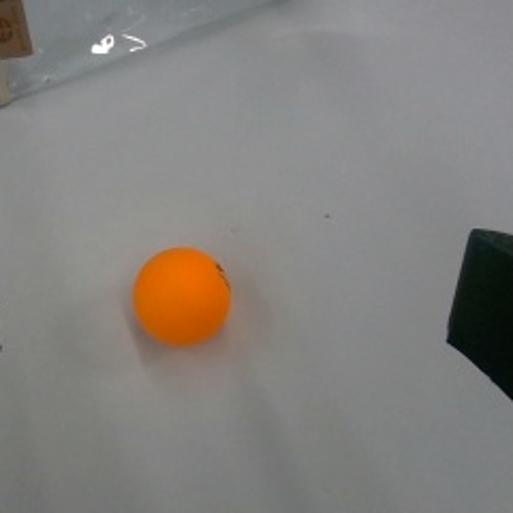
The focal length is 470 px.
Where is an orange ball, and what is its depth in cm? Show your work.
Location: (182, 296)
Endpoints: (180, 246), (180, 345)
Size in pixels = 345 - 246 = 99 px
True size ≈ 3.9 cm
Depth = focal length * true size / size in pixels = 470 * 3.9 / 99 = 18.5 cm
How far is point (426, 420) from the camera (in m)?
0.186
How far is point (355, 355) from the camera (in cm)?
19.8
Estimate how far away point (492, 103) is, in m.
0.258
